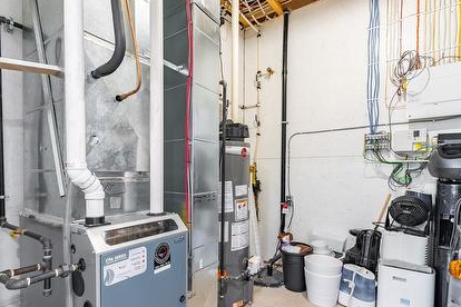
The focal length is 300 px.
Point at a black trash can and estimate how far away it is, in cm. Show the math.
Location: (294, 266)
Opposite edges: (294, 291), (295, 243)
Apparent size = √((295 - 294)² + (291 - 243)²) = 48 px
Actual size ≈ 40.3 cm
Distance = focal length · actual size / apparent size = 300 · 40.3 / 48 = 251.9 cm
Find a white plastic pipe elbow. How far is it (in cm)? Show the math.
Location: (89, 190)
Opposite edges: (78, 168), (101, 216)
Apparent size = √((101 - 78)² + (216 - 168)²) = 53 px
Actual size ≈ 21.3 cm
Distance = focal length · actual size / apparent size = 300 · 21.3 / 53 = 120.6 cm
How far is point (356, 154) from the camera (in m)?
2.61
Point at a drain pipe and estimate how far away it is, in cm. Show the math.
Location: (284, 121)
Opposite edges: (282, 230), (286, 10)
Apparent size = √((286 - 282)² + (230 - 10)²) = 220 px
Actual size ≈ 216.3 cm
Distance = focal length · actual size / apparent size = 300 · 216.3 / 220 = 295.0 cm
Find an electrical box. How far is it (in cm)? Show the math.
Location: (410, 140)
Opposite edges: (392, 144), (428, 137)
Apparent size = √((428 - 392)² + (144 - 137)²) = 37 px
Actual size ≈ 27.7 cm
Distance = focal length · actual size / apparent size = 300 · 27.7 / 37 = 224.6 cm
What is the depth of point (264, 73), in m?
3.12
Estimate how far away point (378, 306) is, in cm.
210.1
